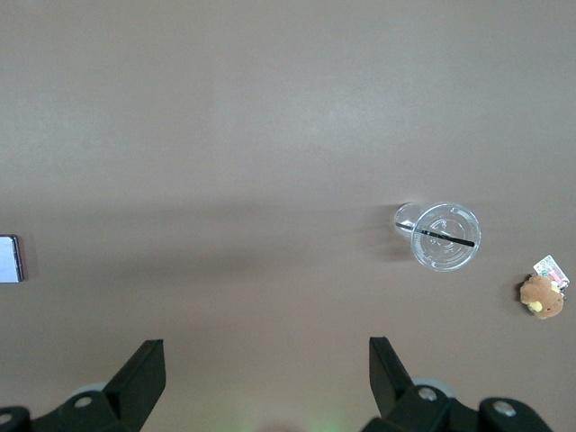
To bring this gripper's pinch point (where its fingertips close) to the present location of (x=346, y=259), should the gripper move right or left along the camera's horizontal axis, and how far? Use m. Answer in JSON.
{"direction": "right", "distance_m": 0.114}

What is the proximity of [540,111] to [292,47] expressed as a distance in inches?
17.03

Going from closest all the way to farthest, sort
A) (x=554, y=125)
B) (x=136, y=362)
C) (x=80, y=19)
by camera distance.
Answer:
(x=136, y=362)
(x=80, y=19)
(x=554, y=125)

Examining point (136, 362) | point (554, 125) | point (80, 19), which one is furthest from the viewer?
point (554, 125)

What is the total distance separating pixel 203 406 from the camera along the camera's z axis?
68.7 centimetres

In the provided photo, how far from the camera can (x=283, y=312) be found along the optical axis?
0.652 m

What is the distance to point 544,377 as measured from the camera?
0.680 meters

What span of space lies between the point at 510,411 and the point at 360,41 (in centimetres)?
58.1

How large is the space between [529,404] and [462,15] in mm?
741

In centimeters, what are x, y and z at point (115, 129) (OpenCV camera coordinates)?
(-29.6, -15.0, 58.6)

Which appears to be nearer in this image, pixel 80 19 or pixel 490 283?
pixel 80 19

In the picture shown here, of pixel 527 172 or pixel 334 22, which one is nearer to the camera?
pixel 334 22

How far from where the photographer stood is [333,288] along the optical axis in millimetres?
643

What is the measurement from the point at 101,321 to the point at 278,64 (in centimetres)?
56.5

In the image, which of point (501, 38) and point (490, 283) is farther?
point (490, 283)

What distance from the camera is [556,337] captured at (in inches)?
26.11

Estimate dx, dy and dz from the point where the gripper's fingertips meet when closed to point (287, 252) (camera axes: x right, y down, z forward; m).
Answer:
(0.006, 0.003, 0.466)

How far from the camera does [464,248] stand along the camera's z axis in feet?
1.601

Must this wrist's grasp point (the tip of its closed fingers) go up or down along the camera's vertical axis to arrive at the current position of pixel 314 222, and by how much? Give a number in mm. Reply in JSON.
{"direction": "up", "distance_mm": 50}

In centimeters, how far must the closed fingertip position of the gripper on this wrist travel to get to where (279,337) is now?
52.5

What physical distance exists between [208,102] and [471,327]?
0.632m

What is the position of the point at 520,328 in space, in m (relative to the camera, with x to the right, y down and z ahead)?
(0.441, 0.214, 0.660)

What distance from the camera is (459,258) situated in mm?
496

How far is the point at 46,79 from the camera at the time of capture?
0.570m

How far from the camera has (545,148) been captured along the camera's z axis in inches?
23.46

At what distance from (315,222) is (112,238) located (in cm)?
36.6

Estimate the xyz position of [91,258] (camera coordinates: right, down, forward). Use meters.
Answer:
(-0.362, 0.075, 0.629)
